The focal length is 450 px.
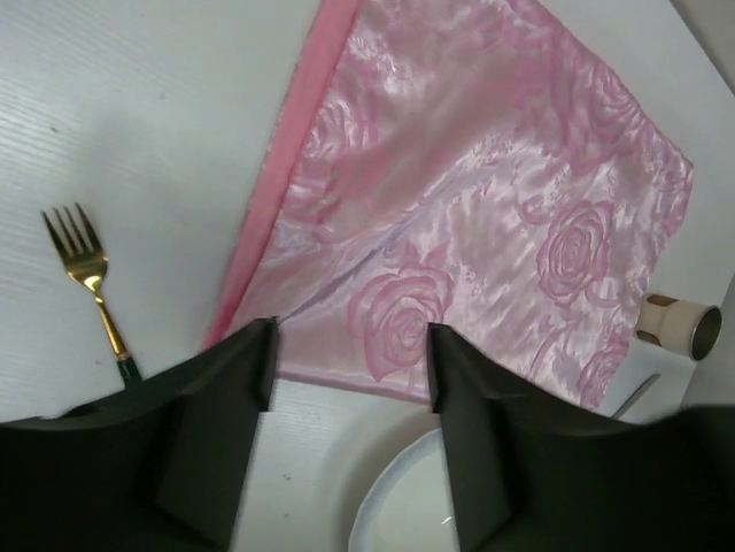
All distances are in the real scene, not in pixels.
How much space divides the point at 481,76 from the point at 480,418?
0.38 m

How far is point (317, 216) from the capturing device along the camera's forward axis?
34.1cm

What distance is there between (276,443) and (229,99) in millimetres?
275

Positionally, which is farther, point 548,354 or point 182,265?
point 548,354

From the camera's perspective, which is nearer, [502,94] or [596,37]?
[502,94]

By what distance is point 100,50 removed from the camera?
0.863 ft

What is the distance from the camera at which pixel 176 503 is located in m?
0.08

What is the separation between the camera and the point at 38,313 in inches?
10.95

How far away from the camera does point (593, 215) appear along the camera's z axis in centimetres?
52.1

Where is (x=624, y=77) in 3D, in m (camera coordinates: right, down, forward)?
(0.286, -0.226, 0.498)

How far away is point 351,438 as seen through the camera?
427 millimetres

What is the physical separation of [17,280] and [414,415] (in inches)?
13.75

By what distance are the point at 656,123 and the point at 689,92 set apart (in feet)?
0.26

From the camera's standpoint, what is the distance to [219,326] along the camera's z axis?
33.2cm

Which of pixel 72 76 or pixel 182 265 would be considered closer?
pixel 72 76

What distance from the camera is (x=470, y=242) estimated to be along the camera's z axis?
43.6 centimetres

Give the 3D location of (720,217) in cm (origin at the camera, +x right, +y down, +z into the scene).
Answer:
(54.8, -9.6, 69.2)
